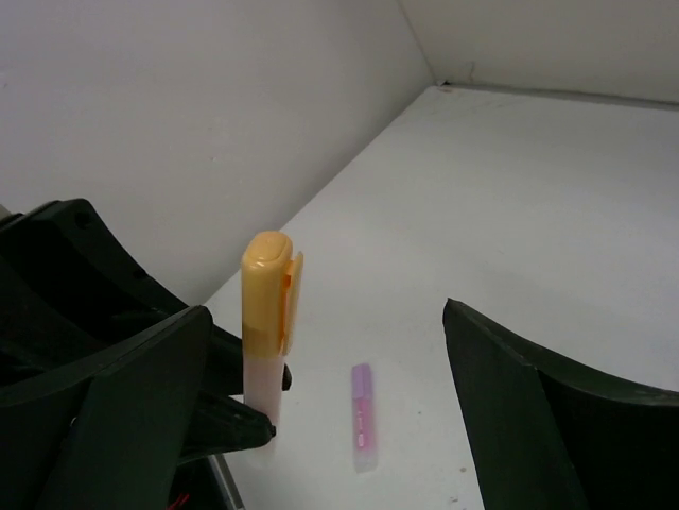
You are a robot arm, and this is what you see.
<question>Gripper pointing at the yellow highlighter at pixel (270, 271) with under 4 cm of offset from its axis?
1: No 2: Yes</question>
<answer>2: Yes</answer>
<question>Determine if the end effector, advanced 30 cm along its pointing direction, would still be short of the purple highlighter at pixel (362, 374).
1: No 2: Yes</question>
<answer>1: No</answer>
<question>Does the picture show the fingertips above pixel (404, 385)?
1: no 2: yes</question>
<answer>2: yes</answer>
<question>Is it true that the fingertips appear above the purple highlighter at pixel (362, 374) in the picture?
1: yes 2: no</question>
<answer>1: yes</answer>
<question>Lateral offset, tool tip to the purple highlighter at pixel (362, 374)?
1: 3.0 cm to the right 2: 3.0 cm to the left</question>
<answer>1: 3.0 cm to the right</answer>
